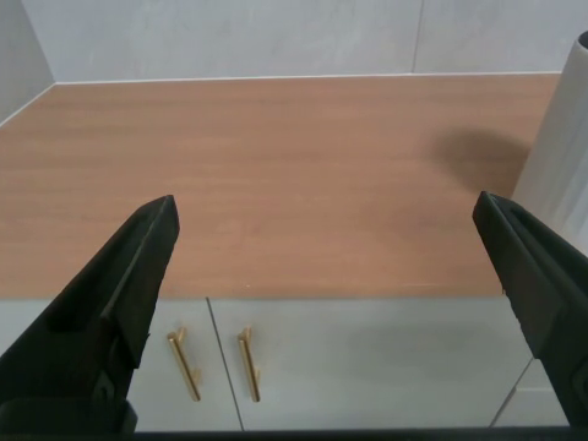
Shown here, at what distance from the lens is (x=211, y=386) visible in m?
0.573

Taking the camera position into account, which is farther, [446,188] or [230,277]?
[446,188]

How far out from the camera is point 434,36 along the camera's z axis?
2.763 ft

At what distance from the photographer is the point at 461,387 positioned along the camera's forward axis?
22.86 inches

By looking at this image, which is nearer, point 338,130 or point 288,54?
point 338,130

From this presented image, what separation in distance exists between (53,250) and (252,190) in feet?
0.816

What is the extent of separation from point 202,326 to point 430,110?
56.6 cm

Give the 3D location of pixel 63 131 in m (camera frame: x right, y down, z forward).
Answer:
(-0.409, -0.158, 0.706)

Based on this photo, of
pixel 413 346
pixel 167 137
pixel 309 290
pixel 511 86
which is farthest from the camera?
pixel 511 86

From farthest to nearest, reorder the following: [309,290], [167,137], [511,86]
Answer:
[511,86] → [167,137] → [309,290]

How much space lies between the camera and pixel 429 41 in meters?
0.848

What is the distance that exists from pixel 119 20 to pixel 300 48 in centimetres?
37.9

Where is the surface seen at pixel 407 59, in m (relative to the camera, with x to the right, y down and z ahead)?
(0.252, -0.357, 0.875)

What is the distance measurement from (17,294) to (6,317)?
0.056 m

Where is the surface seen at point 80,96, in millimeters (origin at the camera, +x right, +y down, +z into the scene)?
(-450, -262, 839)

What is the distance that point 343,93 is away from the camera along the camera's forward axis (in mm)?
818

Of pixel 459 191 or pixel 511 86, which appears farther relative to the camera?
pixel 511 86

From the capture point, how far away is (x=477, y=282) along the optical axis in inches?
15.76

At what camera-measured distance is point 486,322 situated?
466 mm

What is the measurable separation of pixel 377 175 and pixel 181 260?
0.964 ft

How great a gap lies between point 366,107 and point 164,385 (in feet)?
1.946

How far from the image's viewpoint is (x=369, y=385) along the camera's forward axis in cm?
57.3

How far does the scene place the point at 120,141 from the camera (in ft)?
2.186
